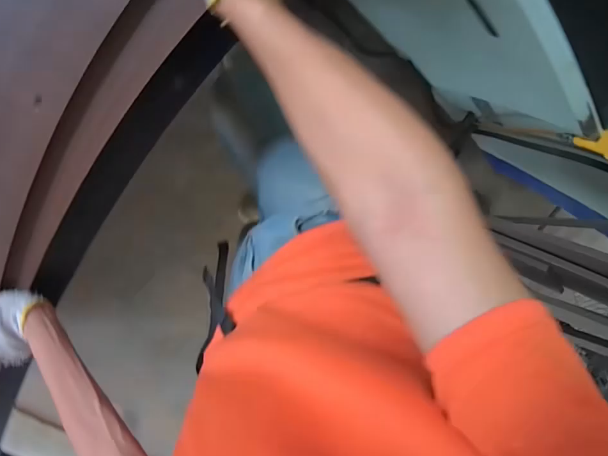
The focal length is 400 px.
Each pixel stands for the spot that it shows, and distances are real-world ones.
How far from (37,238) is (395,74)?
1.100 m

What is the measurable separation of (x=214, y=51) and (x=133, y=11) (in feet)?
0.334

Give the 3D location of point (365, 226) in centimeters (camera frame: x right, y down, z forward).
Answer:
(3.8, -0.1, 24.4)

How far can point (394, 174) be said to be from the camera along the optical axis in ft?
0.758

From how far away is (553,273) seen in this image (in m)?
0.795

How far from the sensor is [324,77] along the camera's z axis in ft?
0.840

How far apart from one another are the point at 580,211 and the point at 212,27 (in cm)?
122.2

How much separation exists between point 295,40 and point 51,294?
444 millimetres

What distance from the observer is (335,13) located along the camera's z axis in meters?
1.136

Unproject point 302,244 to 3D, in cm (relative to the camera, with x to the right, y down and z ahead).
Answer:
(-0.3, 2.1, 50.3)

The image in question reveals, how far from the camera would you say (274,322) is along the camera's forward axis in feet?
1.329

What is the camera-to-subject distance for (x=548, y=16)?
1.548 ft

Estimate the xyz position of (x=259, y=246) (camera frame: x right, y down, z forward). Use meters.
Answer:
(-0.068, 0.027, 0.594)

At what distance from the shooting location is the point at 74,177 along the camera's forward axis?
0.383 meters

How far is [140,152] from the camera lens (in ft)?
1.350

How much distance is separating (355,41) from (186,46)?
89.6cm

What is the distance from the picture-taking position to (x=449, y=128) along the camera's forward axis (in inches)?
53.24
